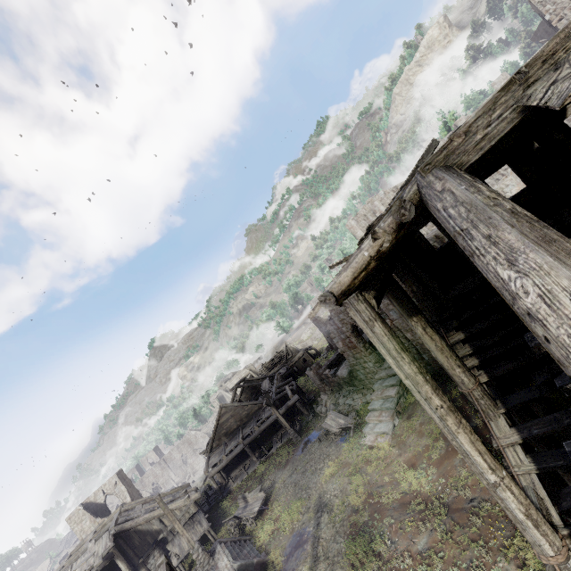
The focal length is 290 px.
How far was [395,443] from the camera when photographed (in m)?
16.5

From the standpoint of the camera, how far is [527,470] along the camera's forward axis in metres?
5.64

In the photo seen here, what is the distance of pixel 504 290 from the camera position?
221 centimetres

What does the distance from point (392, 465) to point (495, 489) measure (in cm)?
1287

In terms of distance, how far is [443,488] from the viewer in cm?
1215

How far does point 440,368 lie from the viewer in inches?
674

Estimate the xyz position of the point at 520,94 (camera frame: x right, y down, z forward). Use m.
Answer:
(2.53, -2.06, 3.07)

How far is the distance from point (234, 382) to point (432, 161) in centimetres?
6797

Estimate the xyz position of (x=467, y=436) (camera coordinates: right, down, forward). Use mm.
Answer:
(2918, 2419, 4566)

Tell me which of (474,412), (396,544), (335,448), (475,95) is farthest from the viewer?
(475,95)

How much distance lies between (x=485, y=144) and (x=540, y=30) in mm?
51387

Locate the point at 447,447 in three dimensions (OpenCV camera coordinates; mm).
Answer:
(7768, 7768, 13695)

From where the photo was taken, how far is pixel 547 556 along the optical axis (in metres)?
4.43

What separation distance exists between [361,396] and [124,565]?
20442 millimetres

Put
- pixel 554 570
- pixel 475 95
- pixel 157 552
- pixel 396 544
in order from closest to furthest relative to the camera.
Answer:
1. pixel 554 570
2. pixel 396 544
3. pixel 157 552
4. pixel 475 95

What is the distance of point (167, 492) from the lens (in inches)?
1081

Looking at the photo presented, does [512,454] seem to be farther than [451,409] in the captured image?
Yes

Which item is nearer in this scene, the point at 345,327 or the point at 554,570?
the point at 554,570

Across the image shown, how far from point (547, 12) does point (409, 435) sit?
3426 centimetres

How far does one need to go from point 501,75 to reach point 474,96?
6237cm

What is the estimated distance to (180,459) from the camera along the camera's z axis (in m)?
73.2

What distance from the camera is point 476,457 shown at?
4555 mm

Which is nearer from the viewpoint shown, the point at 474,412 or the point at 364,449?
the point at 474,412
